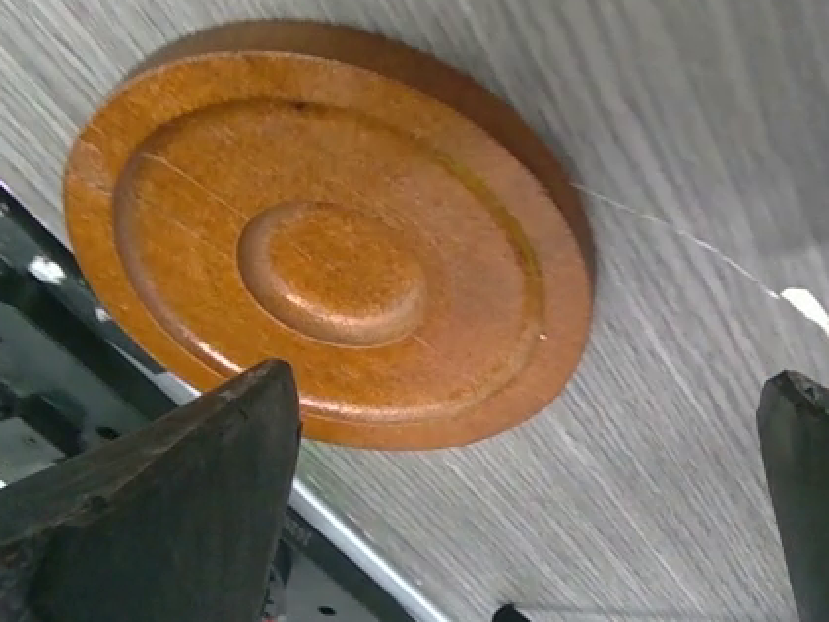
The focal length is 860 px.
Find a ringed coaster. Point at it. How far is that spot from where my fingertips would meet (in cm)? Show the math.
Where the fingertips would meet: at (525, 384), depth ≈ 14.9 cm
Ringed coaster: at (323, 209), depth ≈ 17.1 cm
Forward = object depth - fingertip depth = 17.1 - 14.9 = 2.2 cm
Right of the fingertips ≈ -4.1 cm
Down from the fingertips ≈ -3.2 cm
Total distance = √(forward² + right² + down²) = √(2.2² + (-4.1)² + (-3.2)²) = 5.6 cm
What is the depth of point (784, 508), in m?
0.13
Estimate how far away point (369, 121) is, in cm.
15.0
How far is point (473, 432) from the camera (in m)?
0.20
